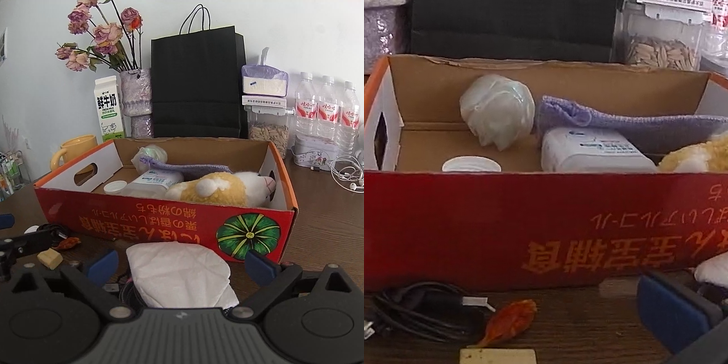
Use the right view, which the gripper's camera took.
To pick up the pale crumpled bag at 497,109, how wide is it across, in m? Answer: Just about 0.057 metres.
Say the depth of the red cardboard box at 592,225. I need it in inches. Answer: It's 8.4 inches away.
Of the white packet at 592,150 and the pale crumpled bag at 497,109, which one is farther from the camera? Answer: Farther: the pale crumpled bag
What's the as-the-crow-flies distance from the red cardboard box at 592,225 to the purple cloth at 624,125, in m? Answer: Close to 0.131 metres.
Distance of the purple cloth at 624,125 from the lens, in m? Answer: It's about 0.322 metres away.
